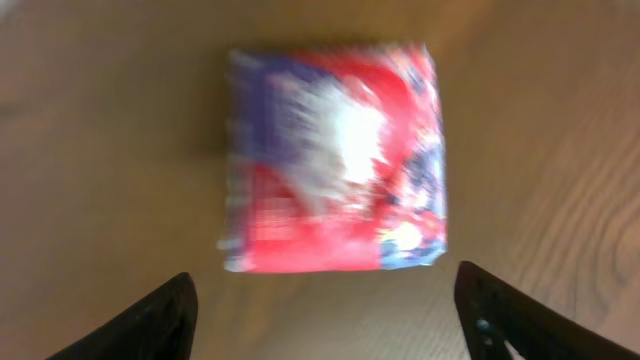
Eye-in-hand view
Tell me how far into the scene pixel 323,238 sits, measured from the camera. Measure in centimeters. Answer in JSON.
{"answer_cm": 18.4}
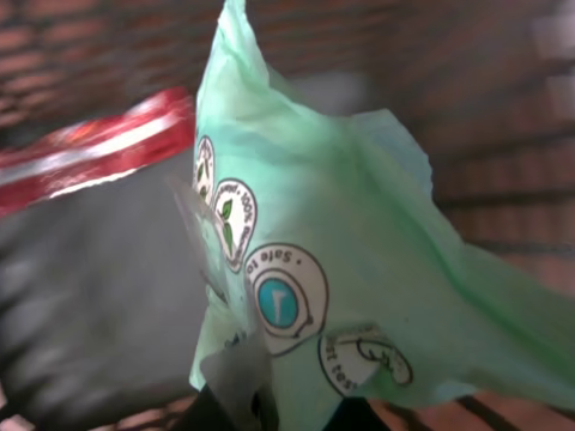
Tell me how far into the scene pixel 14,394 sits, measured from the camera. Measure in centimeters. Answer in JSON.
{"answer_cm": 27.4}
